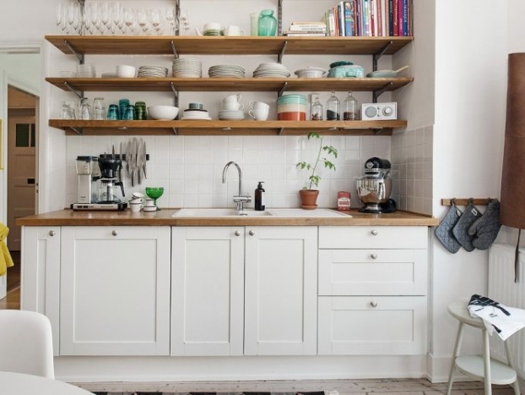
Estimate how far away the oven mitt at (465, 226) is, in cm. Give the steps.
Edge pixels: (471, 201), (462, 248)
Real size ≈ 27.3 cm
Apparent size = √((471 - 462)² + (248 - 201)²) = 48 px
Focal length ≈ 380 px
Depth = focal length × real size / apparent size = 380 × 27.3 / 48 = 216.1 cm
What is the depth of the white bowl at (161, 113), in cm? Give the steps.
Edge pixels: (148, 112), (178, 112)
Real size ≈ 20.2 cm
Apparent size = 178 - 148 = 30 px
Depth = focal length × real size / apparent size = 380 × 20.2 / 30 = 255.9 cm
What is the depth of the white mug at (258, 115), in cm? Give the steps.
Edge pixels: (248, 114), (268, 114)
Real size ≈ 13.3 cm
Apparent size = 268 - 248 = 20 px
Depth = focal length × real size / apparent size = 380 × 13.3 / 20 = 252.7 cm
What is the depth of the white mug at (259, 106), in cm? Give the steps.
Edge pixels: (249, 105), (269, 106)
Real size ≈ 13.9 cm
Apparent size = √((269 - 249)² + (106 - 105)²) = 20 px
Depth = focal length × real size / apparent size = 380 × 13.9 / 20 = 264.1 cm
